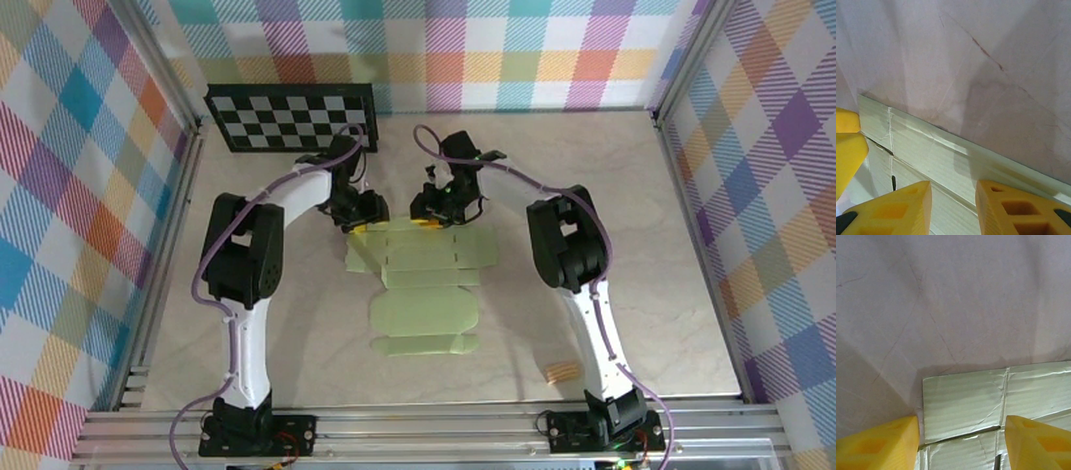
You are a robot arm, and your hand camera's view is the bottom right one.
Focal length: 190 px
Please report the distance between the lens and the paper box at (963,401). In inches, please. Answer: 3.9 inches
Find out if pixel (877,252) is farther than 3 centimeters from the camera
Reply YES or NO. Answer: YES
